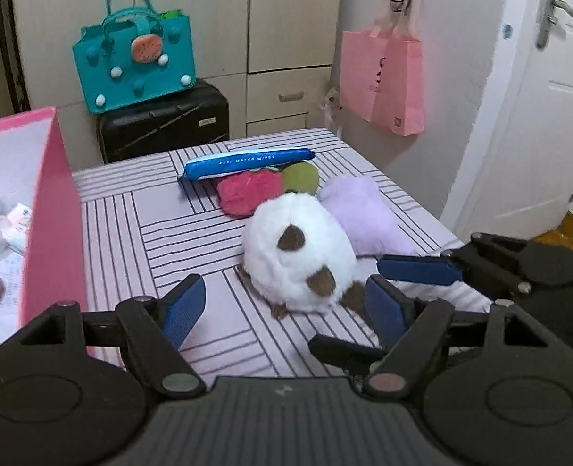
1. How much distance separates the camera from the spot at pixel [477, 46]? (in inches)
I'd estimate 25.6 in.
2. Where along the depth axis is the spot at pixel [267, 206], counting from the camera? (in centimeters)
It's roughly 23.6 cm from the lens.
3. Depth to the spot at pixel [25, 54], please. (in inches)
About 26.3 in from the camera.
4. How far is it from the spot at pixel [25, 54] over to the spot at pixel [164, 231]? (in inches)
It comes to 33.2 in.
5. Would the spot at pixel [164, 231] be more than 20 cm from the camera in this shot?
Yes
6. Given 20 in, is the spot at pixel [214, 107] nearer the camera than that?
No
